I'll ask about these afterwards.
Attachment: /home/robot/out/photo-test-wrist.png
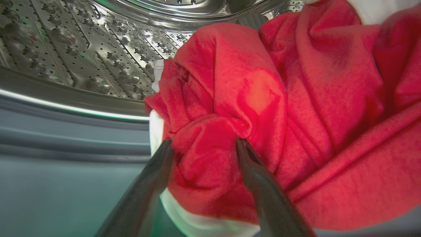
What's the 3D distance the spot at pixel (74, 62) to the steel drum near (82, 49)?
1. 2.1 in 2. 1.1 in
2

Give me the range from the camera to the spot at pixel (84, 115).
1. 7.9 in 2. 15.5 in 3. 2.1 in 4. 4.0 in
4

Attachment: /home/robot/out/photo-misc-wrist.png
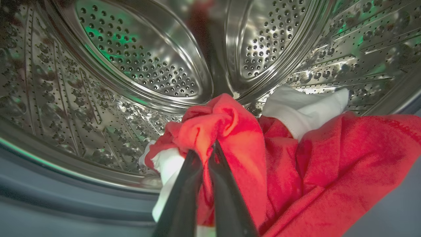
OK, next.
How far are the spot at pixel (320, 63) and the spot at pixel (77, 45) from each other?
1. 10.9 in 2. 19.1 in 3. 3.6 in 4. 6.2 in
2

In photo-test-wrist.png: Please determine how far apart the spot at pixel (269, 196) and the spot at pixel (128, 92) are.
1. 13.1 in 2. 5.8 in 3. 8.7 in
3

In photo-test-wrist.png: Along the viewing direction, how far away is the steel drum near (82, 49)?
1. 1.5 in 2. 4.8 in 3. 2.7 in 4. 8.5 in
4

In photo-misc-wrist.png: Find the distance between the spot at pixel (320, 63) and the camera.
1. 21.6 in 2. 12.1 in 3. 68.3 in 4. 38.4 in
2

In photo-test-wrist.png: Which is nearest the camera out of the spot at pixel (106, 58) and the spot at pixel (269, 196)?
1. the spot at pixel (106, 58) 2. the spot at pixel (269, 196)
2

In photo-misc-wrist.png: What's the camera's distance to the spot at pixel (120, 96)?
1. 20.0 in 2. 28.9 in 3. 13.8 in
3

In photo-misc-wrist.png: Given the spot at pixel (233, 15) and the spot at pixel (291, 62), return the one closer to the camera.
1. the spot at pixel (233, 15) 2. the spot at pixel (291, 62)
1

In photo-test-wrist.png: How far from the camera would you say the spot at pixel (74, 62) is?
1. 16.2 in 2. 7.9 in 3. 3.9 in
2

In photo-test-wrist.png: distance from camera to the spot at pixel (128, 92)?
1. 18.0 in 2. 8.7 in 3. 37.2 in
2

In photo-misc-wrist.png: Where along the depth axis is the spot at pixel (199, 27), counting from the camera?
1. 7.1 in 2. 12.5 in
2

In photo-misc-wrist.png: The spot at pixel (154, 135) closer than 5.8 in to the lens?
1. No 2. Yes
1

